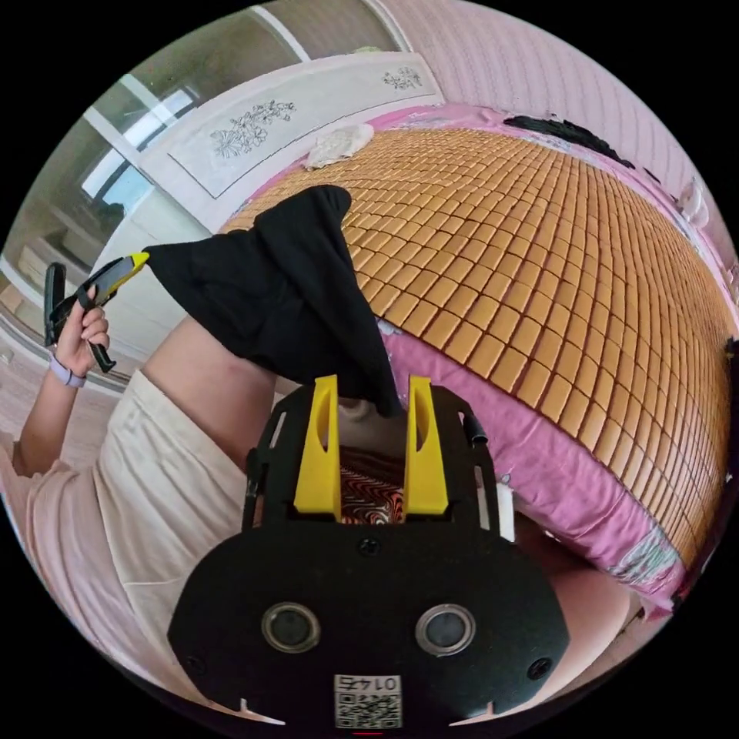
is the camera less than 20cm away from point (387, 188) no
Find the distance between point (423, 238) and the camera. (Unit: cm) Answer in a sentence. From the lens, point (423, 238) is about 27.4cm away.
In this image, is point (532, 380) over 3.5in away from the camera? yes
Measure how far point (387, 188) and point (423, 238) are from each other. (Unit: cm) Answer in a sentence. The 3D distance between point (387, 188) and point (423, 238) comes to 19.1cm.
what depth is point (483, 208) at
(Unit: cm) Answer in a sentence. Measured from the camera, point (483, 208) is 25.9cm away.
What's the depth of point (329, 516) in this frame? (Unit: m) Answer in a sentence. From the viewpoint of this photo, point (329, 516) is 0.057m away.
